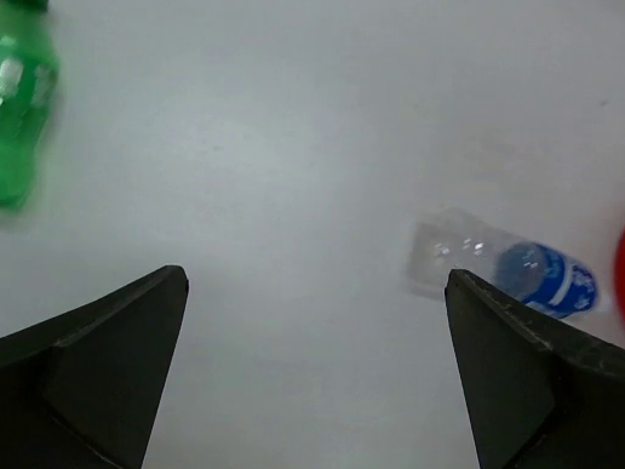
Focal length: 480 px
Which is more close to camera, the spot at (181,198) or the spot at (42,441)?
Answer: spot at (42,441)
Okay, the spot at (45,458) versus the spot at (15,166): which one's closer to the camera?
Answer: spot at (45,458)
Which of the spot at (489,449) and the spot at (588,104) is the camera farther from?
Answer: spot at (588,104)
If I'm looking through this camera, how far away is the spot at (463,215) (centimeters)? Digits only.
Answer: 45.4
